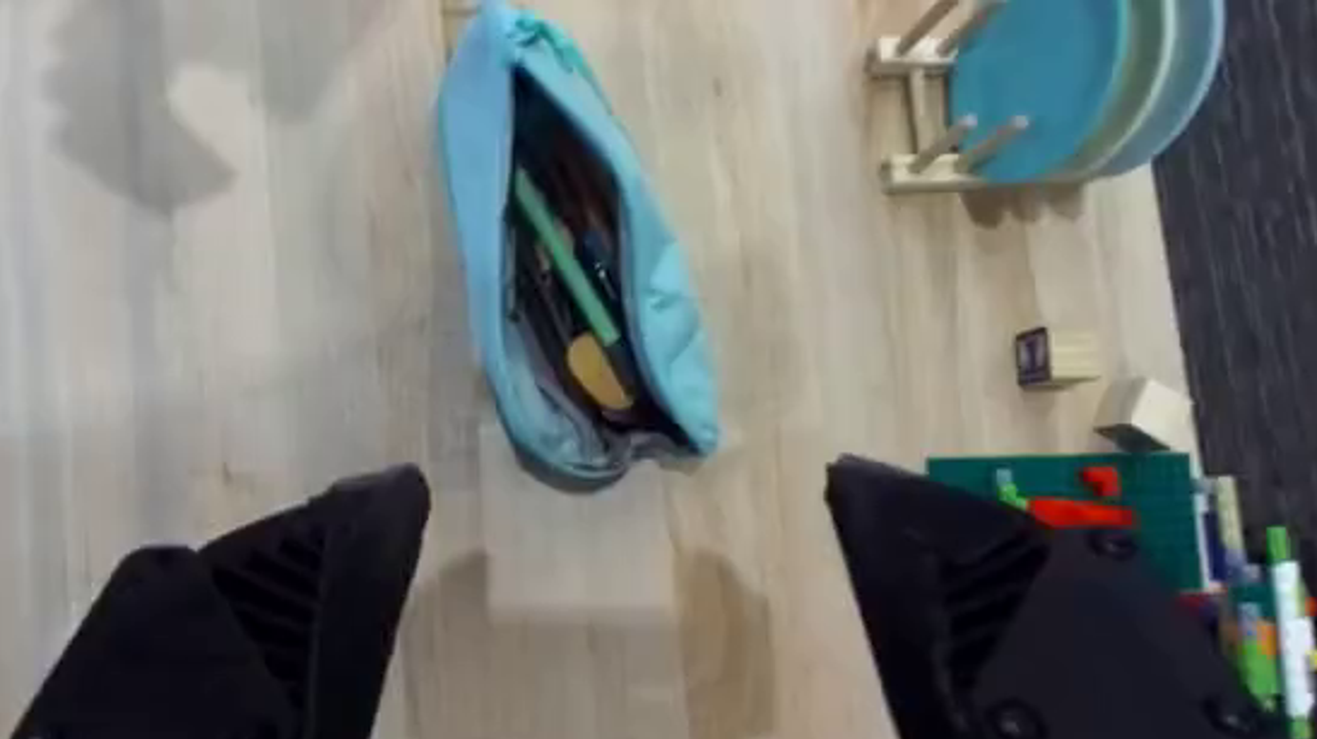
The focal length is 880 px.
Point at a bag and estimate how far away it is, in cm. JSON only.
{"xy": [588, 328], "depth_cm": 42.3}
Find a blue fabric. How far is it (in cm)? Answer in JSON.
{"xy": [511, 39], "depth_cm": 36.5}
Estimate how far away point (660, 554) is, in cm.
44.8
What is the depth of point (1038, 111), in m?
0.432
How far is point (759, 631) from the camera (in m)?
0.452
